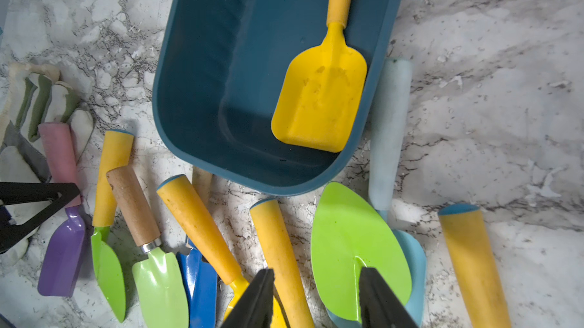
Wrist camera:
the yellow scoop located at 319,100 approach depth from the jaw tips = 12.4 cm
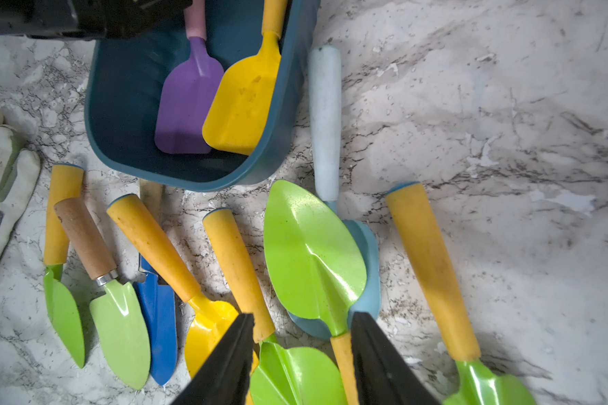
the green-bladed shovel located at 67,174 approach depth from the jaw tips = 17.1 cm
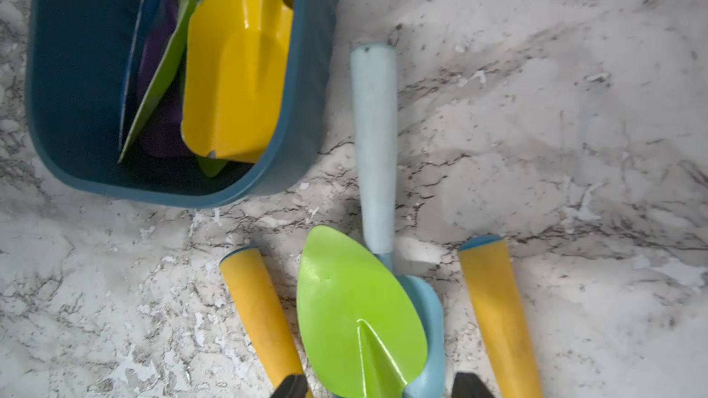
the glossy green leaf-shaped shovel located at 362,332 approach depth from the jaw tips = 7.4 cm
